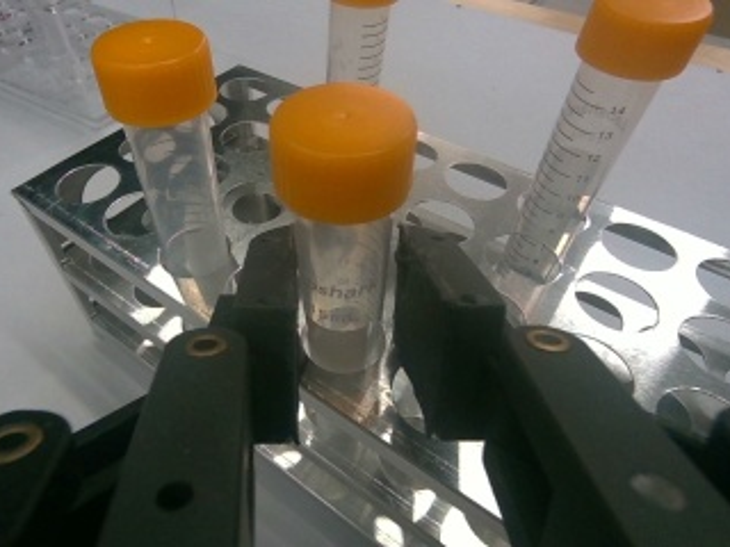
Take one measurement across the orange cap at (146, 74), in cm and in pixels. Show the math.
True size ≈ 2.0 cm
Opposite edges: (101, 86), (211, 58)
Size in pixels = √((211 − 101)² + (86 − 58)²) = 114 px
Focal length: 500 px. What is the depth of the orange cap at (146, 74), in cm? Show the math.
Depth = focal length × true size ÷ size in pixels = 500 × 2.0 ÷ 114 = 8.8 cm
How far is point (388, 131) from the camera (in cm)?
5.7
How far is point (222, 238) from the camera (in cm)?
12.0
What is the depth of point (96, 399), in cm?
18.3
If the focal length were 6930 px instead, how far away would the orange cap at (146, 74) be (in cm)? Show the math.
Depth = focal length × true size ÷ size in pixels = 6930 × 2.0 ÷ 114 = 121.6 cm
